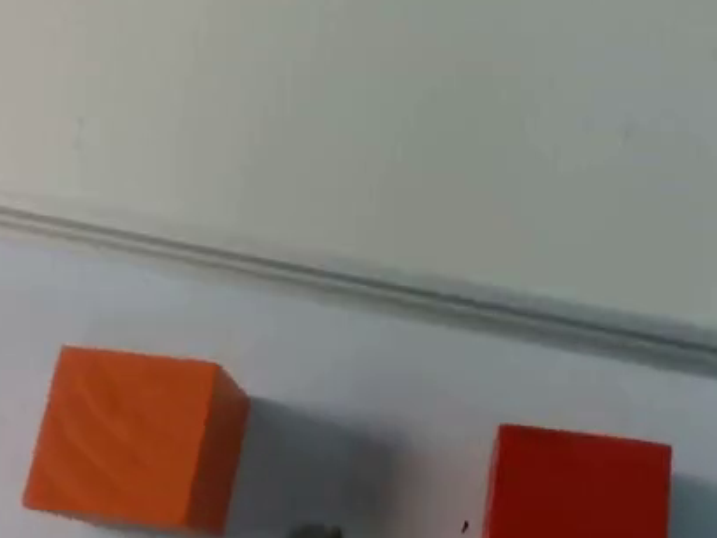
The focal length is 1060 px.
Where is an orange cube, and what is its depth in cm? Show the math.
Pixel: (141, 438)
Opposite edges: (42, 421), (237, 457)
Apparent span = √((237 - 42)² + (457 - 421)²) = 198 px
Actual span ≈ 6.2 cm
Distance from the camera = focal length · actual span / apparent span = 1060 · 6.2 / 198 = 33.2 cm
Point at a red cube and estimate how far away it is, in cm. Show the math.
Pixel: (577, 503)
Opposite edges: (485, 510), (666, 533)
Apparent span = √((666 - 485)² + (533 - 510)²) = 182 px
Actual span ≈ 4.9 cm
Distance from the camera = focal length · actual span / apparent span = 1060 · 4.9 / 182 = 28.5 cm
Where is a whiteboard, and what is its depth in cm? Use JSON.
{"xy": [638, 92], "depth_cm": 37.9}
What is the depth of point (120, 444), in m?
0.306
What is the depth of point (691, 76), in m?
0.379
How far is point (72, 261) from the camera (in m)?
0.378
